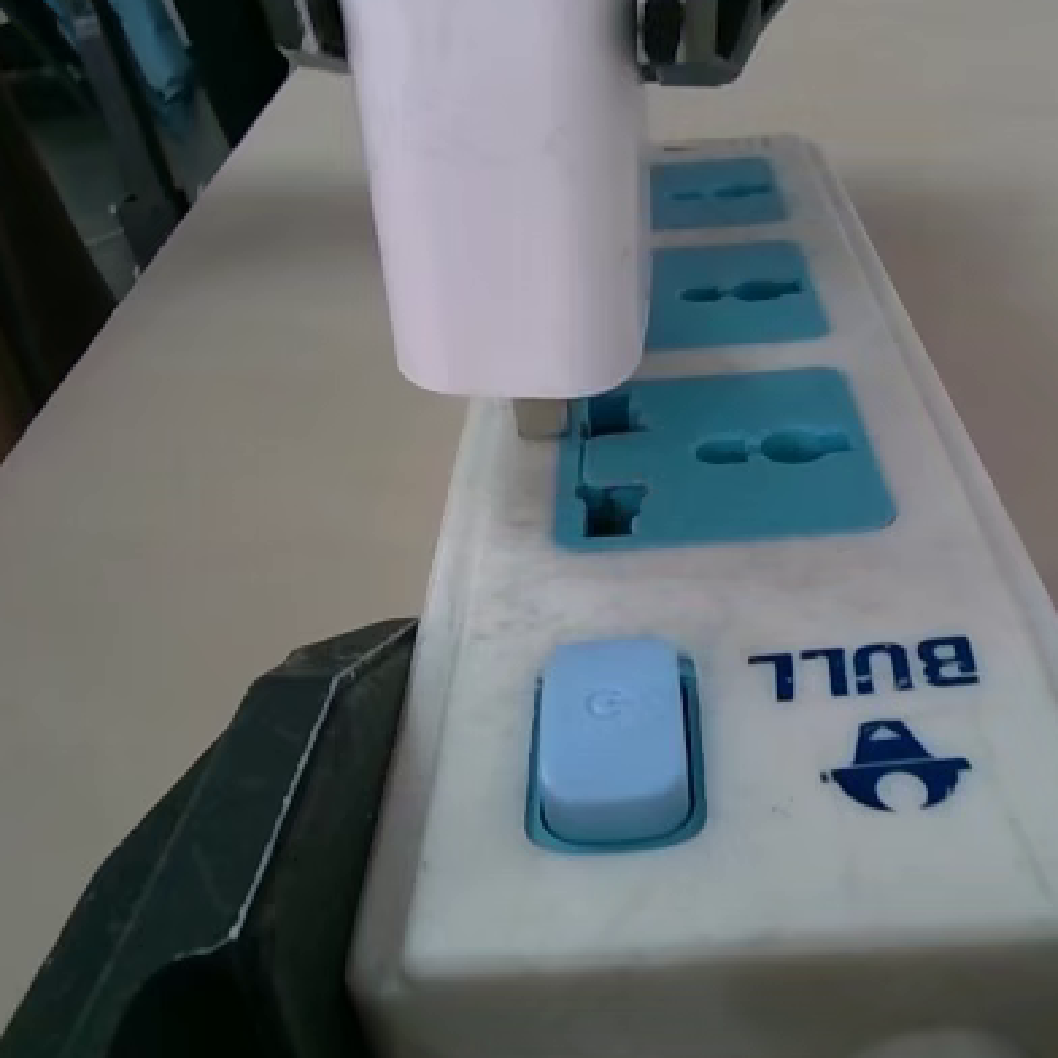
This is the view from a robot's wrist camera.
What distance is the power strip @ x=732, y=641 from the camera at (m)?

About 0.086 meters.

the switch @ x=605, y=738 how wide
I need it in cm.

About 1.1 centimeters.

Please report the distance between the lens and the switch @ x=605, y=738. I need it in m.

About 0.075 meters.

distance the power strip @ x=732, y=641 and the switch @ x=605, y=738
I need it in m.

About 0.016 meters.

